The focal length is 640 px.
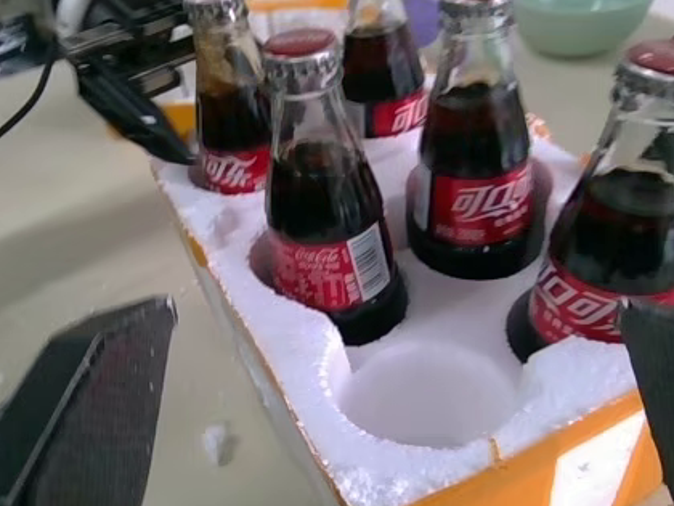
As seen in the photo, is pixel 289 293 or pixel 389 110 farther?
pixel 389 110

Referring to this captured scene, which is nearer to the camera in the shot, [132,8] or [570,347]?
[570,347]

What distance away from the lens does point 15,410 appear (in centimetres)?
6.3

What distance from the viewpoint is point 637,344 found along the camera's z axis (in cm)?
10.0

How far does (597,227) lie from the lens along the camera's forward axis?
216 millimetres

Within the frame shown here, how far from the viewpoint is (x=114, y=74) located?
1.090 feet

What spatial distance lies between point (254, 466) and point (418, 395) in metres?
0.100

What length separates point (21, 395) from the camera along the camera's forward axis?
6.5 cm

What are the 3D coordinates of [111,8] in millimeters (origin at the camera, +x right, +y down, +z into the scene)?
(-118, -128, 329)

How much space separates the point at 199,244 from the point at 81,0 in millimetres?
146

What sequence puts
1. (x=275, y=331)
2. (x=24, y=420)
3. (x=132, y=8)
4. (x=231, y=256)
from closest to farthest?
(x=24, y=420) → (x=275, y=331) → (x=231, y=256) → (x=132, y=8)

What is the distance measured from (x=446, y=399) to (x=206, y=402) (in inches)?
5.75

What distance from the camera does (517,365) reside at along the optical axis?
0.253m

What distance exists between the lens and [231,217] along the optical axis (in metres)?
0.304

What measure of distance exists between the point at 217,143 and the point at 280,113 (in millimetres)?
87

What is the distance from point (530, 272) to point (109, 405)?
253 mm

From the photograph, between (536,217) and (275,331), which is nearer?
(275,331)

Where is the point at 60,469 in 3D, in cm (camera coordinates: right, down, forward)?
(-2.7, 2.1, 6.0)

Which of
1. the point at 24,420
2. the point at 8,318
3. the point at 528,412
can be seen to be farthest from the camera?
the point at 8,318

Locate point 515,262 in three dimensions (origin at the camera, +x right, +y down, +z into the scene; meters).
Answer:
(0.082, 0.005, 0.295)

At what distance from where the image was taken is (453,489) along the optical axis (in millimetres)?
182

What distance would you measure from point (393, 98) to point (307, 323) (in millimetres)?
153

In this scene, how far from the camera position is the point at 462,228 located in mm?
287
